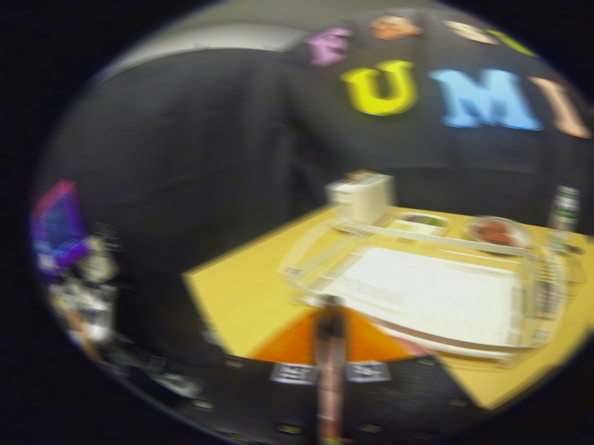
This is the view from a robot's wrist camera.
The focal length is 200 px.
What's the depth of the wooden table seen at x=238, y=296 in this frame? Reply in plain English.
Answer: The distance from the camera to the wooden table seen at x=238, y=296 is 15.3 inches.
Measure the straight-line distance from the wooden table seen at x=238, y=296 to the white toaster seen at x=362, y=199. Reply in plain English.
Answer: The 3D distance between the wooden table seen at x=238, y=296 and the white toaster seen at x=362, y=199 comes to 16.8 inches.
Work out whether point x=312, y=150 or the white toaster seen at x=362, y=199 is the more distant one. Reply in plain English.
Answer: From the camera's viewpoint, the farther of point x=312, y=150 and the white toaster seen at x=362, y=199 is point x=312, y=150.
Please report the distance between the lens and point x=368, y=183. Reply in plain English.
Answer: Measured from the camera, point x=368, y=183 is 21.9 inches away.
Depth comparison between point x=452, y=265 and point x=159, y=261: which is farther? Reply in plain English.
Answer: In terms of distance to the camera, between point x=452, y=265 and point x=159, y=261 the larger belongs to point x=159, y=261.
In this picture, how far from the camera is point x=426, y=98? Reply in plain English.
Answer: From where the picture was taken, point x=426, y=98 is about 20.1 inches away.
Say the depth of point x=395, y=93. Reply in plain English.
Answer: Point x=395, y=93 appears at a camera distance of 23.4 inches.
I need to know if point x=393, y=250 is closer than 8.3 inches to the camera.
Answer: Nope.
